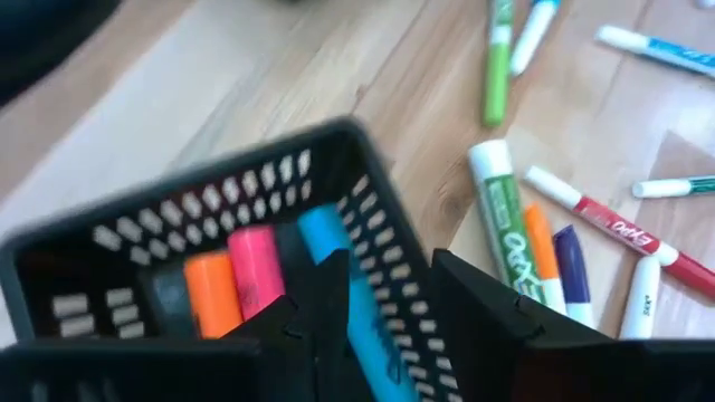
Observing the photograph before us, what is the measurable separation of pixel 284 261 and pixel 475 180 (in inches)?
3.95

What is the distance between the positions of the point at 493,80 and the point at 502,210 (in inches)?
2.90

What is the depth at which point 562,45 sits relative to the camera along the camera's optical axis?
0.716 feet

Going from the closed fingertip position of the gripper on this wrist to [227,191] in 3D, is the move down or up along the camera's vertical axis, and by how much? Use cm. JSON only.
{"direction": "up", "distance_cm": 2.4}

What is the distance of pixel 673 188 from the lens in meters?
0.200

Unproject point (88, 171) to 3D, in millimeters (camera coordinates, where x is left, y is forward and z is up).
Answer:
(117, 155, 14)

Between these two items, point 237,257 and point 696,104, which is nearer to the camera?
point 237,257

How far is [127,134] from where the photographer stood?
162mm

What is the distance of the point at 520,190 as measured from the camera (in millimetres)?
190

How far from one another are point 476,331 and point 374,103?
0.138 metres

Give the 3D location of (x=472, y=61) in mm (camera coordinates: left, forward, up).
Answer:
(-63, 204, 81)

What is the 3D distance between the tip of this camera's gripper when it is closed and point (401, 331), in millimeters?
44

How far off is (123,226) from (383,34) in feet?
0.517

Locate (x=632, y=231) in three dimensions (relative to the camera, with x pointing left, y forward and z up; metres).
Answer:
(-0.142, 0.187, -0.014)

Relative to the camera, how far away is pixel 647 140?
213 mm

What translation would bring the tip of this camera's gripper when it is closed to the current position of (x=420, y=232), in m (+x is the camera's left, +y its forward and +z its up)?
(-0.019, 0.066, 0.005)

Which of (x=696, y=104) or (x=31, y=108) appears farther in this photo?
(x=696, y=104)

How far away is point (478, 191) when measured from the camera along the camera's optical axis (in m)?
0.179

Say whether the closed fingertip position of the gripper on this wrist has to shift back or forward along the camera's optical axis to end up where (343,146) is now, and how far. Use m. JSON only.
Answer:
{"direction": "forward", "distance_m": 0.019}

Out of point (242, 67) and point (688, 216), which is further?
point (688, 216)

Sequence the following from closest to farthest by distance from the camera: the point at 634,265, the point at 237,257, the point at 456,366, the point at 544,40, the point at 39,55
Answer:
the point at 456,366, the point at 237,257, the point at 39,55, the point at 634,265, the point at 544,40

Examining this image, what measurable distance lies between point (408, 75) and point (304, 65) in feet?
0.181

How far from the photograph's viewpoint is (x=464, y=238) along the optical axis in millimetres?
179

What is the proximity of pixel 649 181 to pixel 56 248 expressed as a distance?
10.96 inches

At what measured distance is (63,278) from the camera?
0.113 meters

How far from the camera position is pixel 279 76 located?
181 millimetres

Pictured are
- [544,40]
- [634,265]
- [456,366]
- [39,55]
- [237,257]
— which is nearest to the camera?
[456,366]
